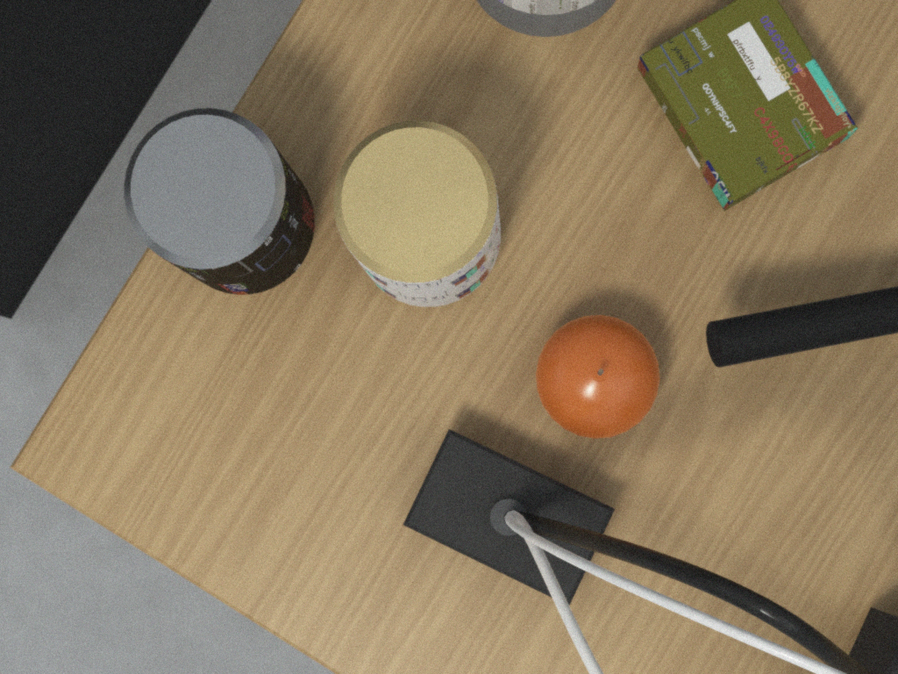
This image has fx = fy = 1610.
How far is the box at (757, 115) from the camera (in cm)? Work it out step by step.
Actual size ≈ 8.8 cm
Edges: (700, 20), (791, 170)
Size in pixels = √((791 − 700)² + (170 − 20)²) = 175 px
Depth = focal length × actual size / size in pixels = 1610 × 8.8 / 175 = 81.0 cm
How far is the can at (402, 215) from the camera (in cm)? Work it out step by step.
Actual size ≈ 7.3 cm
Edges: (336, 222), (497, 206)
Size in pixels = √((497 − 336)² + (222 − 206)²) = 162 px
Depth = focal length × actual size / size in pixels = 1610 × 7.3 / 162 = 72.5 cm
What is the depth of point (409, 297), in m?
0.787
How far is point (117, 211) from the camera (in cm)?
176.2
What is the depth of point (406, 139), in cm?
72.2
